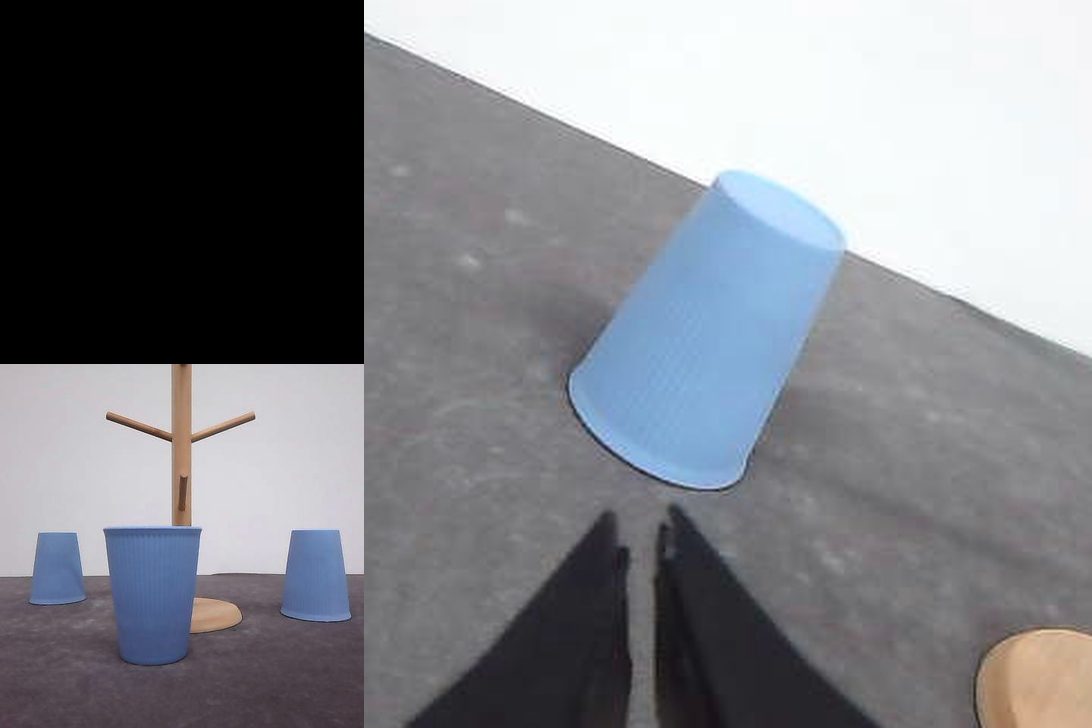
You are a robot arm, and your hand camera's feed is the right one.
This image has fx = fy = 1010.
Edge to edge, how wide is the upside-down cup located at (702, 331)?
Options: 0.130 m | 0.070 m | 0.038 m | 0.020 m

0.070 m

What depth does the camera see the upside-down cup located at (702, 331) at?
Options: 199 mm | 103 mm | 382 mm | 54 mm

382 mm

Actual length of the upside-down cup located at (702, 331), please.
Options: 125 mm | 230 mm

125 mm

